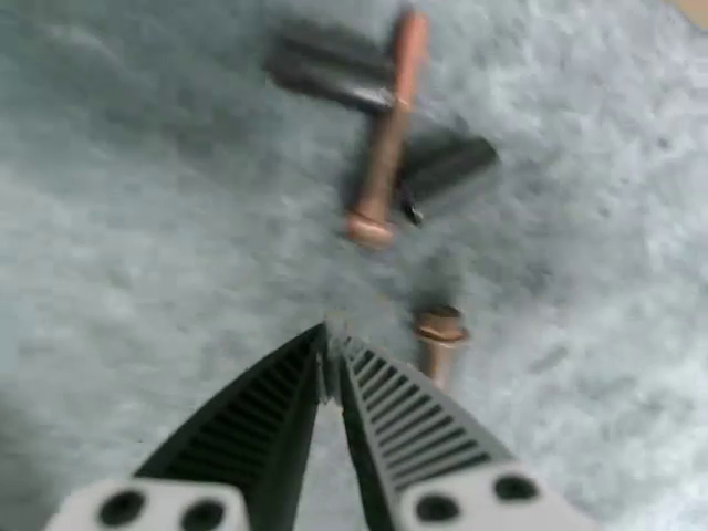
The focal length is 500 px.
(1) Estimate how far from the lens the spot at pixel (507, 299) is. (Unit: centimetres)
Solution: The spot at pixel (507, 299) is at a depth of 19.6 centimetres.
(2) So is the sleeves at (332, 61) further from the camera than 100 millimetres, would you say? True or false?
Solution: True.
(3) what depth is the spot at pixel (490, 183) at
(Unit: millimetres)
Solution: The spot at pixel (490, 183) lies at roughly 178 millimetres from the camera.
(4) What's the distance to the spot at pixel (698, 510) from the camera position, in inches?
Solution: The depth of the spot at pixel (698, 510) is 9.4 inches.
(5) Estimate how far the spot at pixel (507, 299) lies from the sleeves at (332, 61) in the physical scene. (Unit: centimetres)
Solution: The spot at pixel (507, 299) lies at a distance from the sleeves at (332, 61) of about 11.0 centimetres.
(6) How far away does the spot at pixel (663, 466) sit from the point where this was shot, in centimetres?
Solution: The range from the camera to the spot at pixel (663, 466) is 22.8 centimetres.
